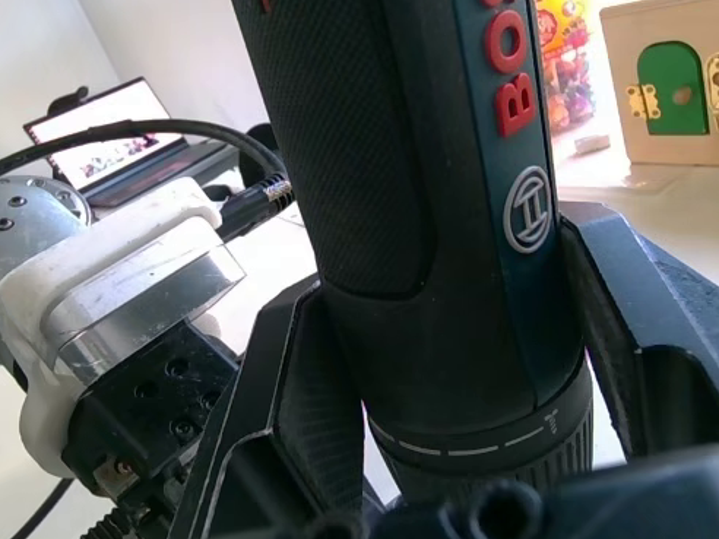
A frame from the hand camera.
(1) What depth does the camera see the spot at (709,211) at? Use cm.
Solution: Roughly 32.5 cm
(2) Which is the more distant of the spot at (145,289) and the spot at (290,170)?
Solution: The spot at (145,289)
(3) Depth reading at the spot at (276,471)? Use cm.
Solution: Roughly 6.7 cm
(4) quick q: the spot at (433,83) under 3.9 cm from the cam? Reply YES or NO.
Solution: NO
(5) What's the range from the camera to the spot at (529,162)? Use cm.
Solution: Roughly 6.7 cm
